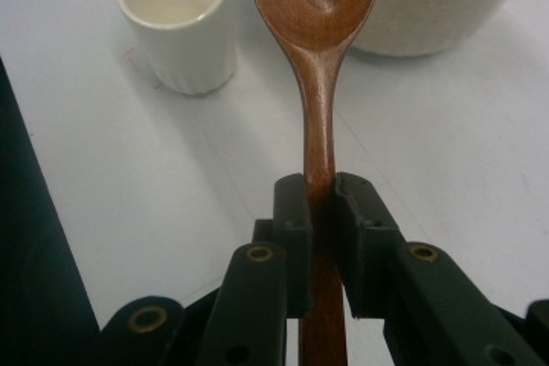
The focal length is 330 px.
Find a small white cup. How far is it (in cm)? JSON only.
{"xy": [182, 28], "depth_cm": 18.1}
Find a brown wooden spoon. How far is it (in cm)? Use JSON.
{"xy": [314, 26], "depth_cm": 9.2}
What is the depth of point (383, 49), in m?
0.236
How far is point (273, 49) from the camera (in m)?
0.262
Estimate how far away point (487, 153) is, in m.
0.238
